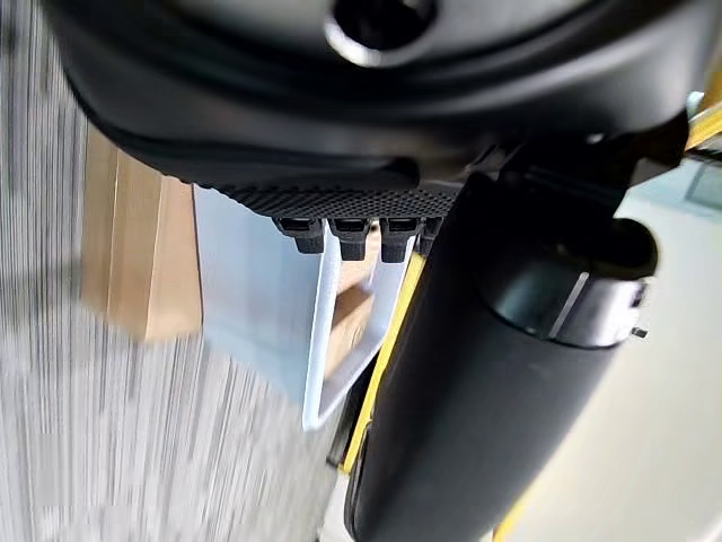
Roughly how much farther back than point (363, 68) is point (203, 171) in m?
by 0.021m
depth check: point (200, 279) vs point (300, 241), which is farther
Point (200, 279) is further away.
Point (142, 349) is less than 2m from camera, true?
yes
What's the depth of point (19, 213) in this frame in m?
Its depth is about 0.490m.
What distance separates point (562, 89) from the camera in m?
Around 0.044m.
